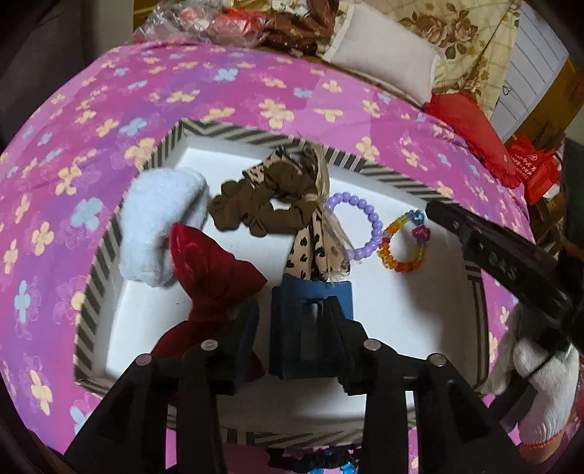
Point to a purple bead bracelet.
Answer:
[372, 219]

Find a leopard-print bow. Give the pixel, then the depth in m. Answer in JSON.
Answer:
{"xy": [310, 248], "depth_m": 0.157}

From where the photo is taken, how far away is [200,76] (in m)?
0.28

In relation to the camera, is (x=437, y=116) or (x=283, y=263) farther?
(x=437, y=116)

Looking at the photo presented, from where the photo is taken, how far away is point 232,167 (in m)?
0.20

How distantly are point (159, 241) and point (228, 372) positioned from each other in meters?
0.09

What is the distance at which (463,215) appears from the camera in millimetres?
130

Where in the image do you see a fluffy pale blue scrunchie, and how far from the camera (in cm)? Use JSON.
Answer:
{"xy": [157, 226], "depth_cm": 11.5}

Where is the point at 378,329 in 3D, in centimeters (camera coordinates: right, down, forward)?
(7.0, 6.8, 16.4)

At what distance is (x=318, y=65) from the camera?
1.364 ft

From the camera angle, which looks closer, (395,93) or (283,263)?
(283,263)

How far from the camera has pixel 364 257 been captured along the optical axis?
19.0 centimetres

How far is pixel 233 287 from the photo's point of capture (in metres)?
0.14

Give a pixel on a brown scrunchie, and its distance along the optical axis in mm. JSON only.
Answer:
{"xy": [252, 212], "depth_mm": 160}

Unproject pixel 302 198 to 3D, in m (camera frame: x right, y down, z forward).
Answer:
(0.008, -0.035, 0.167)

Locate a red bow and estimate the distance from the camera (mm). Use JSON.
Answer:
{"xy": [212, 270], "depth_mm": 135}

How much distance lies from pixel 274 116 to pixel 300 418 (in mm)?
303

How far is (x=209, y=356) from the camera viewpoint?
0.07 m

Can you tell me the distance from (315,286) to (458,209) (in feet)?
0.45

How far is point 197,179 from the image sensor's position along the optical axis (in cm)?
13.9

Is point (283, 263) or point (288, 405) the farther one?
point (283, 263)

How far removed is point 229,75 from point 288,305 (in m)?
0.39

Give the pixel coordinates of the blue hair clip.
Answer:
(321, 292)
